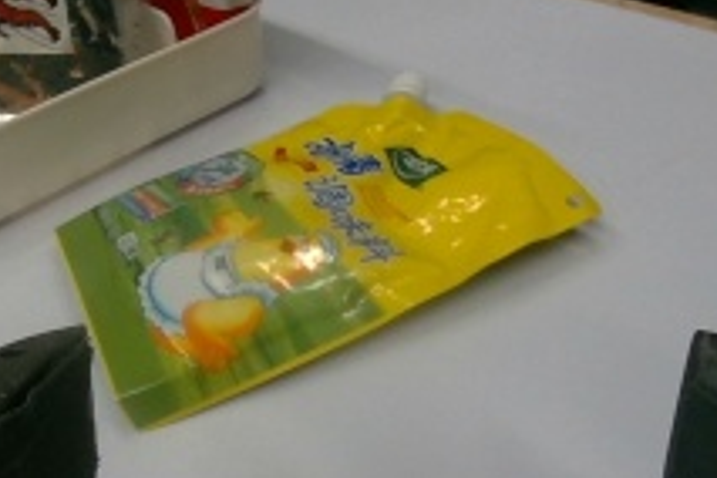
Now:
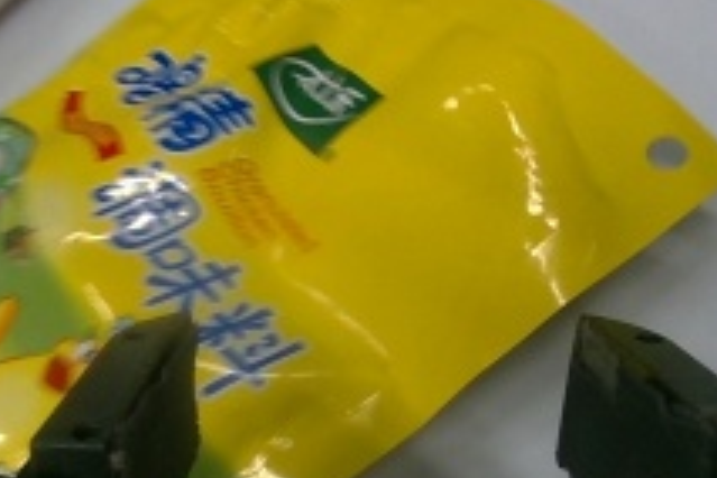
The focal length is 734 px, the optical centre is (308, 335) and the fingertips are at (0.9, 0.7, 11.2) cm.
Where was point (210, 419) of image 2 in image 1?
[361, 271]
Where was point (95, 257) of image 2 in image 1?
[304, 207]
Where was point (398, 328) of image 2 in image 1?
[449, 249]
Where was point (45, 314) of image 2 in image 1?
[279, 224]
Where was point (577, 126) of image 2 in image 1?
[537, 187]
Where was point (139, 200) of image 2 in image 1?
[327, 190]
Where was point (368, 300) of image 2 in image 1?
[435, 240]
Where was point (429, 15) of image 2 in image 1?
[472, 141]
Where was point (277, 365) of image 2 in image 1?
[393, 256]
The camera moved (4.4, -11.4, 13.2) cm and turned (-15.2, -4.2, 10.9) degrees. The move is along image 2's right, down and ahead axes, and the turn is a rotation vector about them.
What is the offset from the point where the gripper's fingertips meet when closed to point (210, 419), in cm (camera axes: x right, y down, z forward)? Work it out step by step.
In image 1: (361, 271)
Lens distortion: small
With the camera's turn undone = (361, 271) rotated by (15.2, 4.2, -10.9) degrees = (387, 50)
Disparity in y = 50 - 419 = -369 px
Pixels from centre = 50 - 335 = -285 px
Depth = (focal length · move down - pixels from centre · move ahead) / disparity = (734 · (-11.4) - (-285) · 13.2) / (-369) = (-8367.6 - (-3762)) / (-369) = -4605.6 / (-369) = 12.5 cm
Right of the camera = (x - centre x) · depth / focal length = (210 - 308) · 12.5 / 734 = -1.7 cm
Down from the camera = (y - centre y) · depth / focal length = (419 - 335) · 12.5 / 734 = 1.4 cm
Offset = (right, down, depth) - fingertips = (-1.7, 1.4, 12.5) - (0.9, 0.7, 11.2) = (-2.6, 0.7, 1.3) cm
Between the fingers? maybe
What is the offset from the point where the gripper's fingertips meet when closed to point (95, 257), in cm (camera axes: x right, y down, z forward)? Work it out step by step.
In image 1: (304, 207)
Lens distortion: small
With the camera's turn undone = (304, 207) rotated by (15.2, 4.2, -10.9) degrees = (314, -10)
Disparity in y = -10 - 257 = -267 px
Pixels from centre = -10 - 335 = -345 px
Depth = (focal length · move down - pixels from centre · move ahead) / disparity = (734 · (-11.4) - (-345) · 13.2) / (-267) = (-8367.6 - (-4554)) / (-267) = -3813.6 / (-267) = 14.3 cm
Right of the camera = (x - centre x) · depth / focal length = (95 - 308) · 14.3 / 734 = -4.1 cm
Down from the camera = (y - centre y) · depth / focal length = (257 - 335) · 14.3 / 734 = -1.5 cm
Offset = (right, down, depth) - fingertips = (-4.1, -1.5, 14.3) - (0.9, 0.7, 11.2) = (-5.0, -2.2, 3.1) cm
Between the fingers? no
